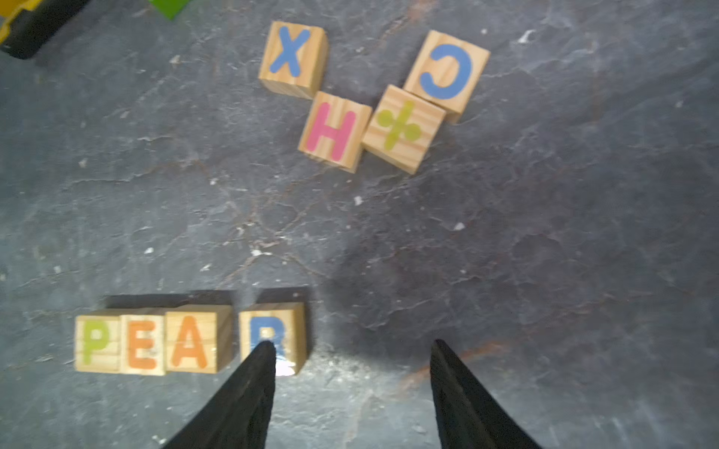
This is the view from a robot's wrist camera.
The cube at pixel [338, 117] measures 0.030 meters across.
